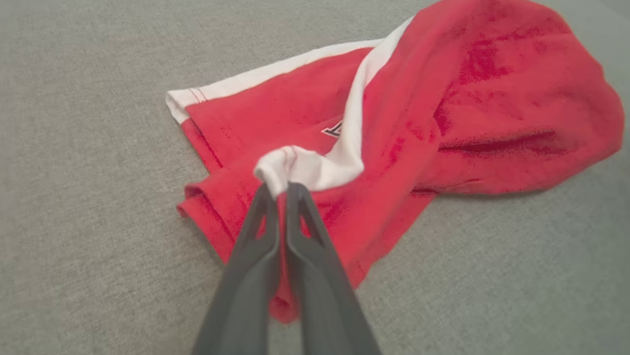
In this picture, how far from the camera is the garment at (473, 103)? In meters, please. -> 0.207m
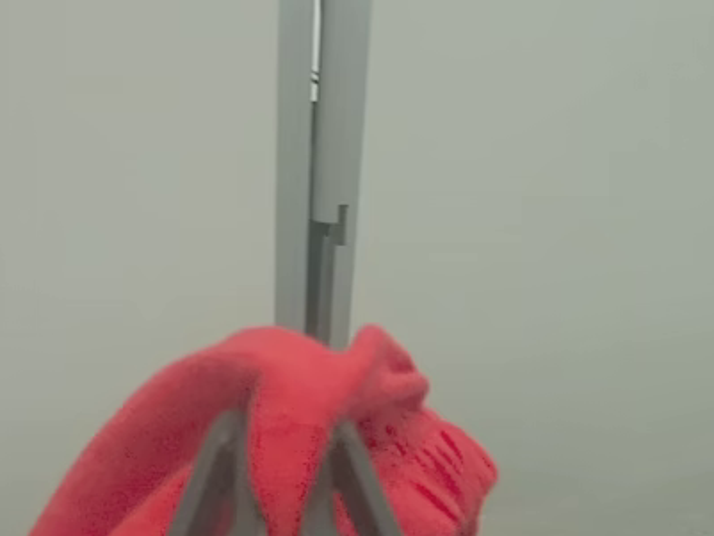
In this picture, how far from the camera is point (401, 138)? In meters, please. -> 0.735m
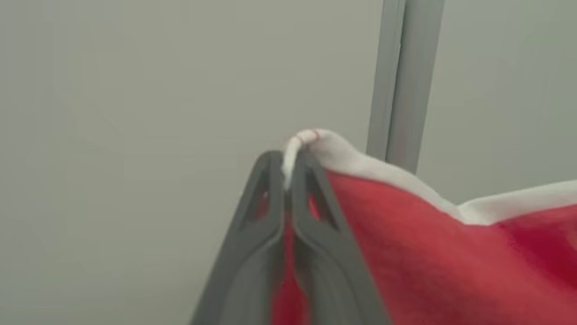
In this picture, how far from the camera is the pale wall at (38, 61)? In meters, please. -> 0.343m
